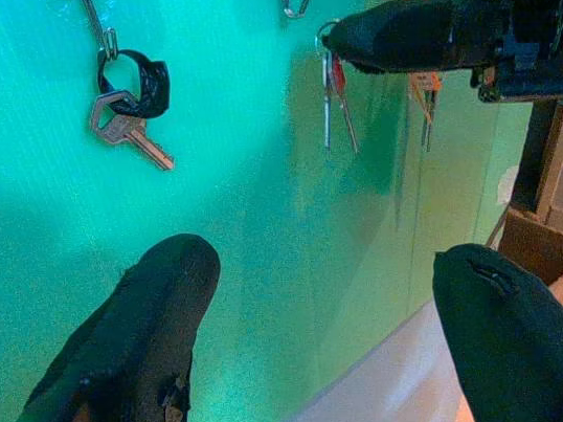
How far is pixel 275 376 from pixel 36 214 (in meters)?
0.203

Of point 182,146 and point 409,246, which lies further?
point 409,246

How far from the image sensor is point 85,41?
0.145m

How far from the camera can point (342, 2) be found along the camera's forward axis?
22.1 cm

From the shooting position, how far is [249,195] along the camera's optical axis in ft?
0.728

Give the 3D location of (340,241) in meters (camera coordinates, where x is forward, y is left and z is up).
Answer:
(0.291, -0.040, -0.021)

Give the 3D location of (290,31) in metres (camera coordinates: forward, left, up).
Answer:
(0.206, -0.004, 0.085)

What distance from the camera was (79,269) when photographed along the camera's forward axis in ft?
0.554

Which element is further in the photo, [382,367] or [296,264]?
[382,367]

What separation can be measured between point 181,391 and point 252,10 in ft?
0.534

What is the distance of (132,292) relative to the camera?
7.4 cm

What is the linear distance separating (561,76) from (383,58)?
0.235 feet

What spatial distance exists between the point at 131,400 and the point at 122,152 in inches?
4.82

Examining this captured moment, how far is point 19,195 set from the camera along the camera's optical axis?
0.480ft

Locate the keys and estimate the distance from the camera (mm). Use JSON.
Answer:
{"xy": [339, 89], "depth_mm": 239}

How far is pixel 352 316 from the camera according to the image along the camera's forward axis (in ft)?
1.108

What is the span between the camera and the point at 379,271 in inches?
13.38
